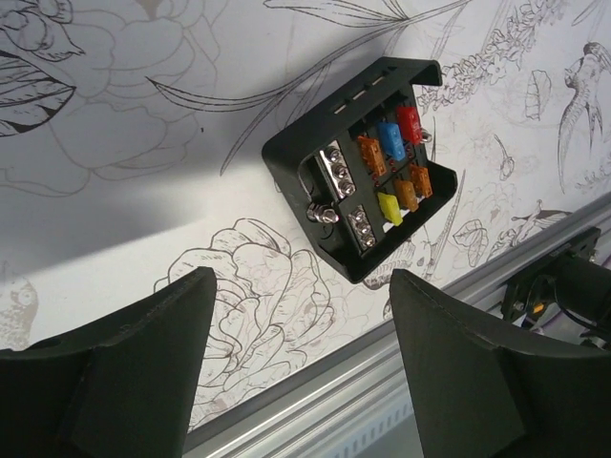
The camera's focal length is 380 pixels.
Distance from the claw tips to the fuse box at <357, 181> is estimated at 6.1 centimeters.
